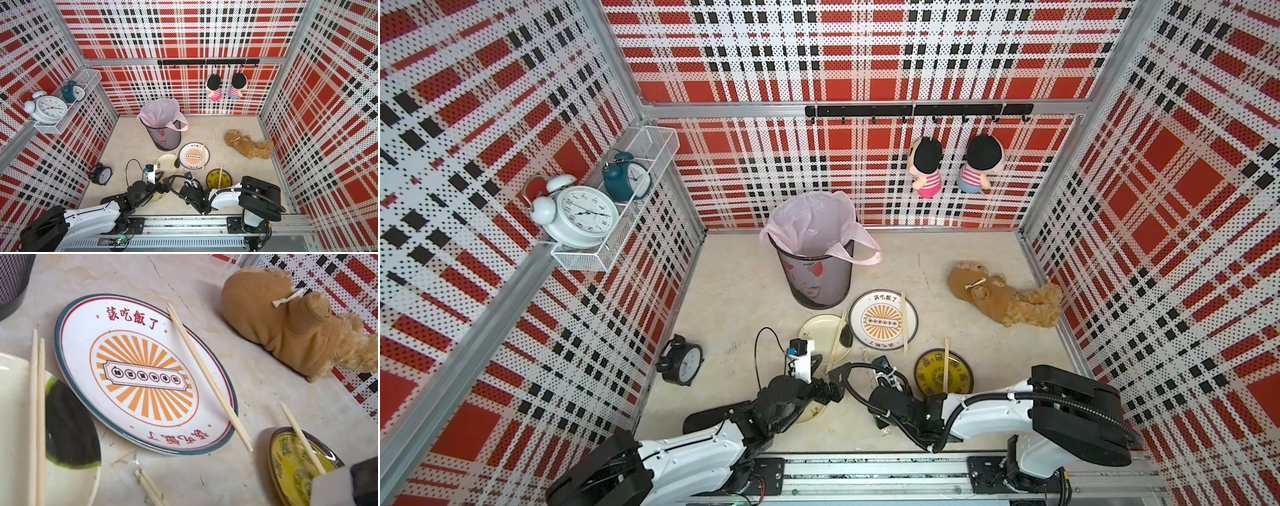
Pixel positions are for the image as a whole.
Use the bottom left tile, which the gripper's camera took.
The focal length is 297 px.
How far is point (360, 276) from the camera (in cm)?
66.2
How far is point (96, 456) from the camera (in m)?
0.21
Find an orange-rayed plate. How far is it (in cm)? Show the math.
Pixel: (76, 336)
Opposite edges: (78, 298), (211, 451)
Apparent size = √((211 − 78)² + (451 − 298)²) = 203 px
Real size ≈ 19.3 cm
Depth = focal length × real size / apparent size = 297 × 19.3 / 203 = 28.2 cm
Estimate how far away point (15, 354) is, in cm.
25.0
